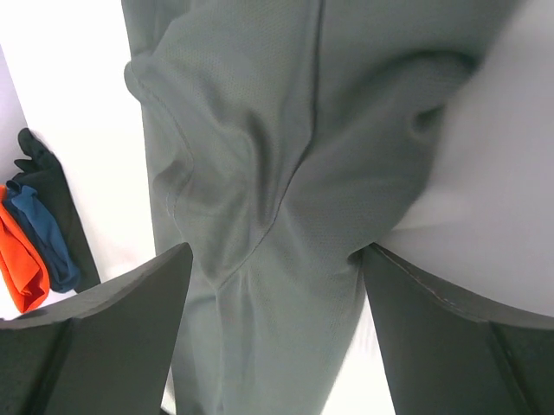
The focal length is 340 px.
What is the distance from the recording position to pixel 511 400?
5.7 cm

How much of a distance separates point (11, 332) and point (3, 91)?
74.9 centimetres

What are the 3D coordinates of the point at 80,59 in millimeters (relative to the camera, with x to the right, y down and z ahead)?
(-186, -144, 315)

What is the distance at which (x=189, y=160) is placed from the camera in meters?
0.20

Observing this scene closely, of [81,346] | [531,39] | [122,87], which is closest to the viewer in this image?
[81,346]

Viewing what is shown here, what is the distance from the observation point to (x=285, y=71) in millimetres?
136

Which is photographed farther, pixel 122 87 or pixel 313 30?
pixel 122 87

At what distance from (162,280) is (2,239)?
50.9 cm

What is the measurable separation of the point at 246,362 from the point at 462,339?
19.2 cm

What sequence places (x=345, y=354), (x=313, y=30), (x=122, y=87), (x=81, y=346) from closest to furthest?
(x=81, y=346) → (x=313, y=30) → (x=345, y=354) → (x=122, y=87)

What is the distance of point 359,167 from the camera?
12.8cm

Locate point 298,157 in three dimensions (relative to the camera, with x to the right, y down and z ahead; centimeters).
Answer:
(0.9, -2.3, 14.6)

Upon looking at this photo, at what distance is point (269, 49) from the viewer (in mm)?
137

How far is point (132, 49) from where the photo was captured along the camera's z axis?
22.6cm

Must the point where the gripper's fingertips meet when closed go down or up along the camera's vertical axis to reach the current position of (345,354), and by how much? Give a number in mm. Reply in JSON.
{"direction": "down", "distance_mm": 57}

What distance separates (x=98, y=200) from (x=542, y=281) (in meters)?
0.44

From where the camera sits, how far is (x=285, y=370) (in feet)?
0.67

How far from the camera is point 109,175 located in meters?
0.36

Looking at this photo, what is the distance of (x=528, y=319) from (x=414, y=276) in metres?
0.04

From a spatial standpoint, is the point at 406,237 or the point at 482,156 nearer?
the point at 482,156

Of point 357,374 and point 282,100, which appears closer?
point 282,100

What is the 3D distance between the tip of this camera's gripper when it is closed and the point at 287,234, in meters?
0.01

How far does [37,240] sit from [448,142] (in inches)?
22.28

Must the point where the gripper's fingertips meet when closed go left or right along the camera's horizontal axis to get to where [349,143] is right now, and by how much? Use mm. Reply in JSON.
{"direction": "right", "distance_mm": 28}

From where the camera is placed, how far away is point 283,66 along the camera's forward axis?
13.6 centimetres

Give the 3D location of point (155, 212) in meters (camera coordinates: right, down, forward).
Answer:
(-0.098, 0.000, 0.269)

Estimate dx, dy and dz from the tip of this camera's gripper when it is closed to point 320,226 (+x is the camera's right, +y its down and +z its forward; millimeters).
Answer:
(19, -12, -8)
